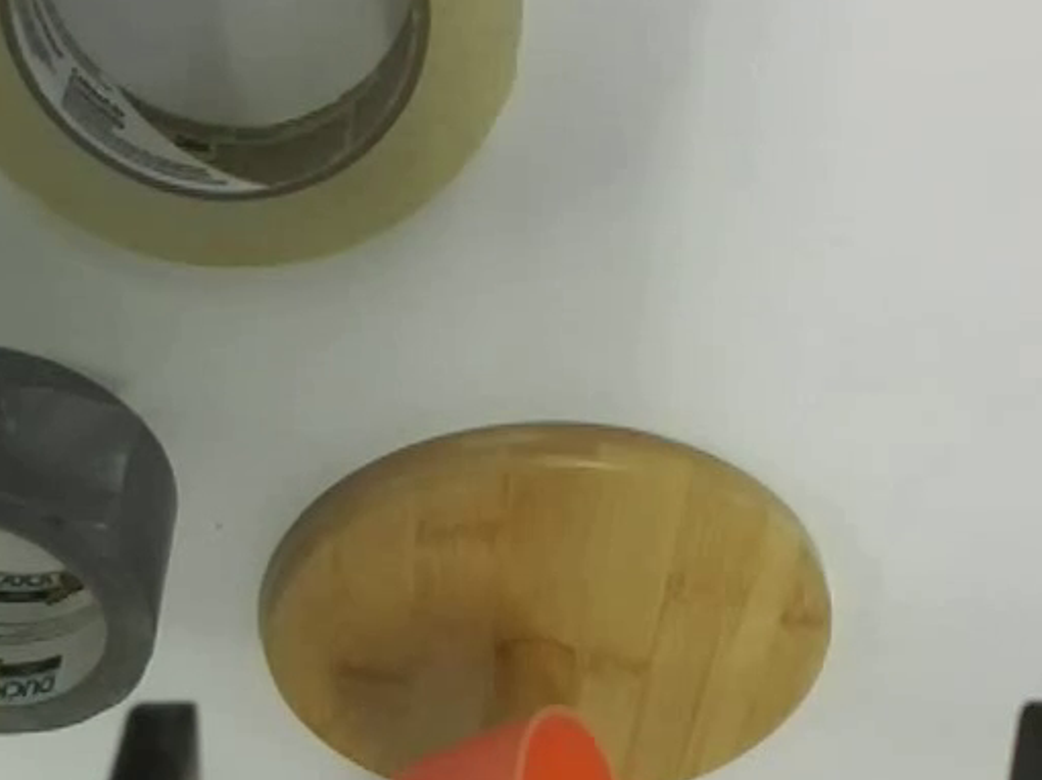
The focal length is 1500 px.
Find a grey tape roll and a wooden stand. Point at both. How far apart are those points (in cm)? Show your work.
Grey tape roll: pixel (23, 625), depth ≈ 42.5 cm
Wooden stand: pixel (540, 564), depth ≈ 39.6 cm
Offset in the image plane ≈ 14.3 cm
Depth offset = 42.5 - 39.6 = 2.9 cm
Total distance = √(offset in the image plane² + depth offset²) = √(14.3² + 2.9²) = 14.6 cm
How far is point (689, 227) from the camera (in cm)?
34.1
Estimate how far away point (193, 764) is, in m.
0.147
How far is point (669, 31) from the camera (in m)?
0.308
